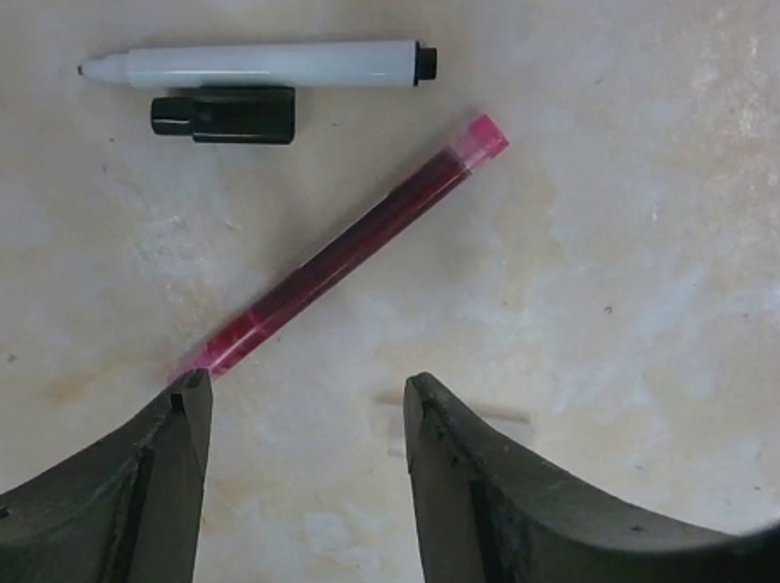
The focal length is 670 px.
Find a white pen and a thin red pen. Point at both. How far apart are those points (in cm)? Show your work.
White pen: pixel (355, 62), depth ≈ 14.8 cm
Thin red pen: pixel (451, 167), depth ≈ 15.7 cm
Offset across the image ≈ 3.2 cm
Depth offset = 15.7 − 14.8 = 0.9 cm
Distance = √(offset across the image² + depth offset²) = √(3.2² + 0.9²) = 3.3 cm
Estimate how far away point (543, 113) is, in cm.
15.6
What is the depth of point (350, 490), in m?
0.203
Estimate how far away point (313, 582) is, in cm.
22.0
